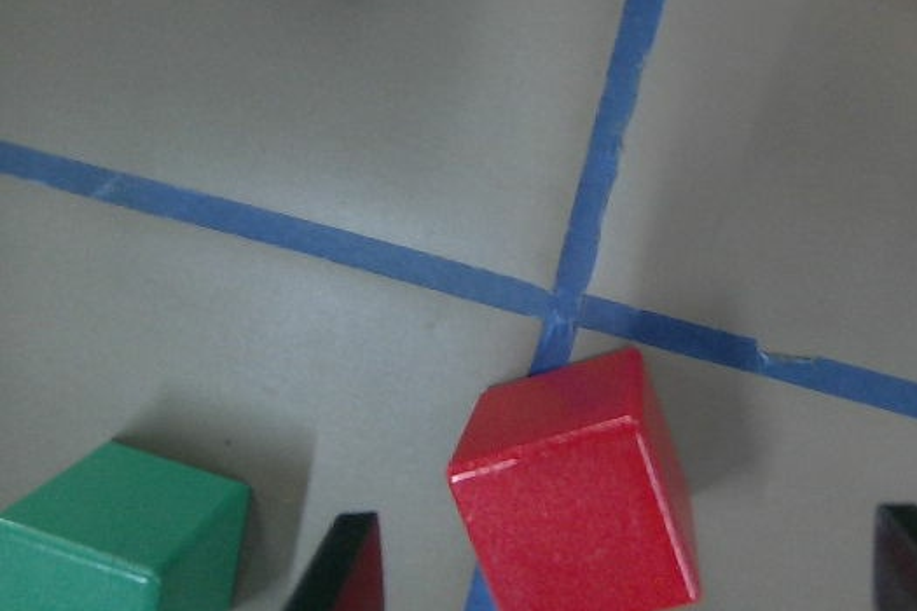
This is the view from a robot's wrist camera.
1. Left of the end effector or right of it, where's the red block?
Left
2. If the hand keeps moving straight where it points, how far until the fingertips are level with the red block, in centimetres?
2.7 cm
